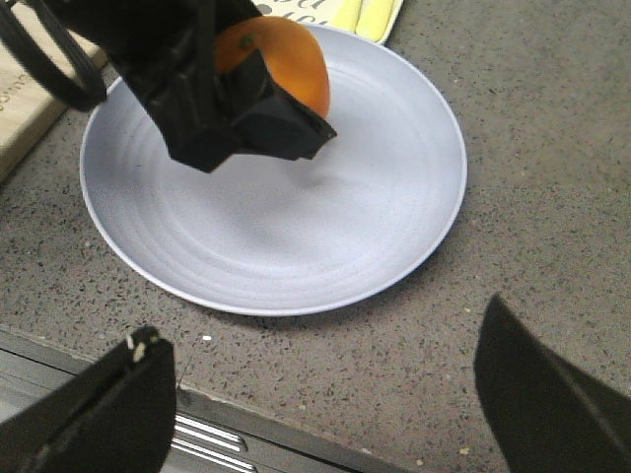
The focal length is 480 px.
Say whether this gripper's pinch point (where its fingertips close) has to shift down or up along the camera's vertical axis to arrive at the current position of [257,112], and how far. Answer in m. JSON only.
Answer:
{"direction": "up", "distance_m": 0.078}

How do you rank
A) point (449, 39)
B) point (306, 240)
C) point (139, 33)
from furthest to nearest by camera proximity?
point (449, 39) → point (306, 240) → point (139, 33)

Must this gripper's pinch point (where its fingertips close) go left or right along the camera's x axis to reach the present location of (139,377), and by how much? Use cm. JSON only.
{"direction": "left", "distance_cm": 3.7}

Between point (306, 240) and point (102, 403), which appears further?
point (306, 240)

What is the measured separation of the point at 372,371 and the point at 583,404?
181 millimetres

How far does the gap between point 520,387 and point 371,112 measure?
269mm

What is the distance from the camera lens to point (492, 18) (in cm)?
41.6

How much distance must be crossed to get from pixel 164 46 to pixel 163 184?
0.428ft

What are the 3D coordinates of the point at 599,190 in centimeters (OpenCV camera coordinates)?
(18.9, -2.3, 32.1)

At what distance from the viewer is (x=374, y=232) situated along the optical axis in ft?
0.951

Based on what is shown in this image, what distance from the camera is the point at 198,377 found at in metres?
0.243

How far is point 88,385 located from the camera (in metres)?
0.086

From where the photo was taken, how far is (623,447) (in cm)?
6.3

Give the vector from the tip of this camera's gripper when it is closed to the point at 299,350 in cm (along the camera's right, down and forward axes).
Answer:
(-1.0, 3.4, 13.7)

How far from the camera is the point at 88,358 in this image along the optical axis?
0.247 meters

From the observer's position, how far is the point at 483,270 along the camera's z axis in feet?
0.935

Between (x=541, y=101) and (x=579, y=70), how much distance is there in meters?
0.054

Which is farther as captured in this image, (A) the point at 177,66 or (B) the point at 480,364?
(A) the point at 177,66

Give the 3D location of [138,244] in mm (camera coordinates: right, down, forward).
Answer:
(-95, 11, 266)

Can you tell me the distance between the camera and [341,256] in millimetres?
280

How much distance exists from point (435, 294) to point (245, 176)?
0.138 metres

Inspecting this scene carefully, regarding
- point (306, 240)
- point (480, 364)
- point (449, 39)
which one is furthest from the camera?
point (449, 39)

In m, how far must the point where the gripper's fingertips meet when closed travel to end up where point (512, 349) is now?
0.042

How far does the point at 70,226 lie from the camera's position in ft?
0.945

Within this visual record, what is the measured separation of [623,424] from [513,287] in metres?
0.222

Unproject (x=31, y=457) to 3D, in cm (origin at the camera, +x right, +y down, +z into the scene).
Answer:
(-3.8, 3.1, 6.6)
